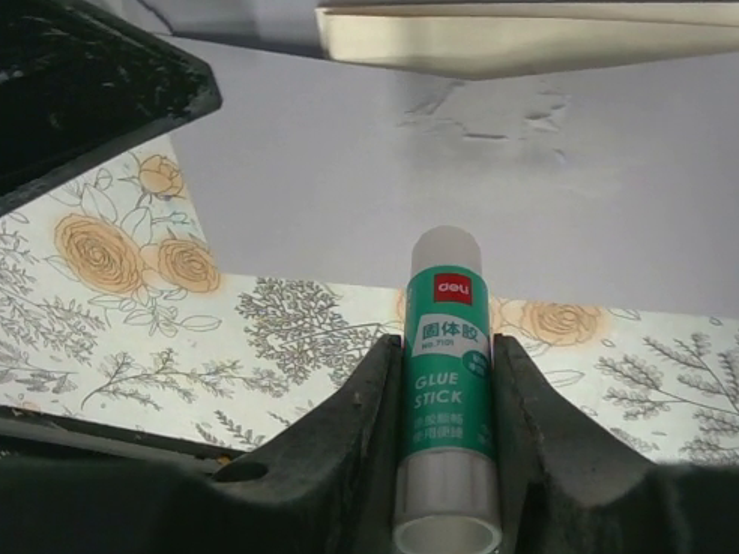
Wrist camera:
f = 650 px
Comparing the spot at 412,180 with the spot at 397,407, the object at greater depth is the spot at 412,180.
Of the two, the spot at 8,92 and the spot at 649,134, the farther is the spot at 649,134.
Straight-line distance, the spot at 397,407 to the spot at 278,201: 13 cm.
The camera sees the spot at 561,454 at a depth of 8 cm.
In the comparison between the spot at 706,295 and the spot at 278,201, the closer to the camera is the spot at 706,295.
